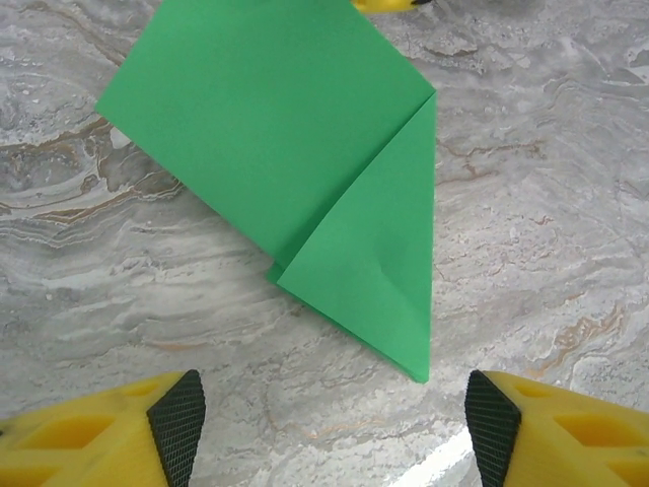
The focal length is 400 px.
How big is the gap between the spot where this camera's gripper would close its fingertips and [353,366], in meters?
0.103

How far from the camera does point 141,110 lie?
0.150m

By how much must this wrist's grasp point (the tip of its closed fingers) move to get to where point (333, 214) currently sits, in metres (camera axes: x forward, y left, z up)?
(0.065, 0.000, 0.047)

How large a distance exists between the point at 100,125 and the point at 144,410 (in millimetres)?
182

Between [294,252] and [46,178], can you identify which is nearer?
[294,252]

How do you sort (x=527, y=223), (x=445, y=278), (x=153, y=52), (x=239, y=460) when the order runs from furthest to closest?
(x=527, y=223), (x=445, y=278), (x=239, y=460), (x=153, y=52)

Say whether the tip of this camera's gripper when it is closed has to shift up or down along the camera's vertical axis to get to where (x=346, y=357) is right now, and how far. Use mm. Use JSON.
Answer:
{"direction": "down", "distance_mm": 20}

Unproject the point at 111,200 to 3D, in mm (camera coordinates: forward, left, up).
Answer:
(194, 107, 21)

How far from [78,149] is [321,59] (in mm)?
137

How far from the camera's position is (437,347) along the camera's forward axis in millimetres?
204

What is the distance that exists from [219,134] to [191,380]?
0.098 m

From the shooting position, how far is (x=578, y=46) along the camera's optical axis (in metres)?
0.291

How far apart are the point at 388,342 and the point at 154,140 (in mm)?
131

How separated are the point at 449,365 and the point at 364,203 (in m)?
0.102

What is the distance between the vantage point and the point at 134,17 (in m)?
0.226

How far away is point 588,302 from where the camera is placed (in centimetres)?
22.9

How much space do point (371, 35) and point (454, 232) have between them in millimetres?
124

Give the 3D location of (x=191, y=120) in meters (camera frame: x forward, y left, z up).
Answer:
(0.151, 0.053, 0.047)

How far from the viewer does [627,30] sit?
0.306 metres

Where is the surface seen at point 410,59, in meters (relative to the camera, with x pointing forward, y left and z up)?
(0.255, -0.052, 0.119)

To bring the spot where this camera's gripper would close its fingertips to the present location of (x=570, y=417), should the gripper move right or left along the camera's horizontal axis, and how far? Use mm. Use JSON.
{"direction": "right", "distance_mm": 41}

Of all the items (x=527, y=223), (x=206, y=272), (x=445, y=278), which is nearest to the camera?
(x=206, y=272)

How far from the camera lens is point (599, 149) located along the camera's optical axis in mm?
265

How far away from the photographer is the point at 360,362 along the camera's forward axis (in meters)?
0.194

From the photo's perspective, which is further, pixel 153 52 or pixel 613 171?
pixel 613 171

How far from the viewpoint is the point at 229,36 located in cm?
14.2

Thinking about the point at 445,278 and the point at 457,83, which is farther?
the point at 457,83
